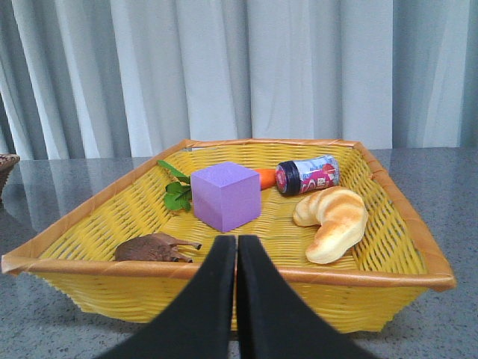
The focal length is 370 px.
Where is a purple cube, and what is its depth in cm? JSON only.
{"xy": [226, 187], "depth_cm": 40.0}
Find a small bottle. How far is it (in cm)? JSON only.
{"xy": [297, 177], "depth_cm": 48.8}
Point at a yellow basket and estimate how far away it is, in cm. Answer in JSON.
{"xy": [357, 292], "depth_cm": 21.3}
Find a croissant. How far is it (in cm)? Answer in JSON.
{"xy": [336, 209], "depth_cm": 34.9}
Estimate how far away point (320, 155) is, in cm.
55.5
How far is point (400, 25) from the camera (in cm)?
66.3
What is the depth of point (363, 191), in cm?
41.3
